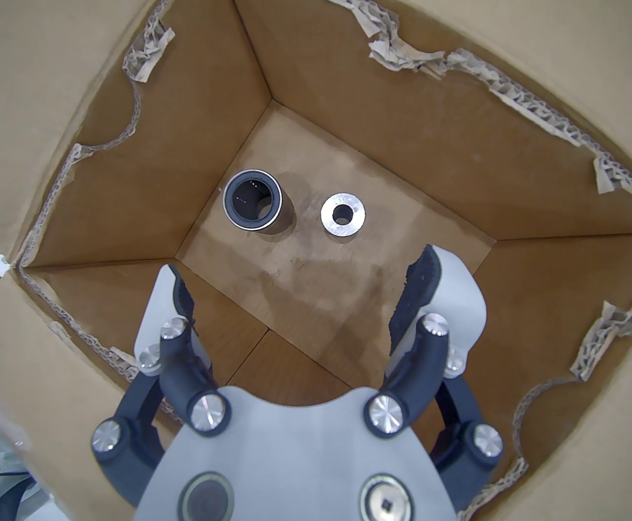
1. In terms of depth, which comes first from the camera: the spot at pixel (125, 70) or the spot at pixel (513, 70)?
the spot at pixel (513, 70)
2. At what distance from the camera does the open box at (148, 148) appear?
16.4 cm
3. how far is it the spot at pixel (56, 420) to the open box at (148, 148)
18.0 cm
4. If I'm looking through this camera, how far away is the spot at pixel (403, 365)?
7.0 cm
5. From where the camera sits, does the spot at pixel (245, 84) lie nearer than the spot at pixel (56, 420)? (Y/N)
N
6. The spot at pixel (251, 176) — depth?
19.4 cm
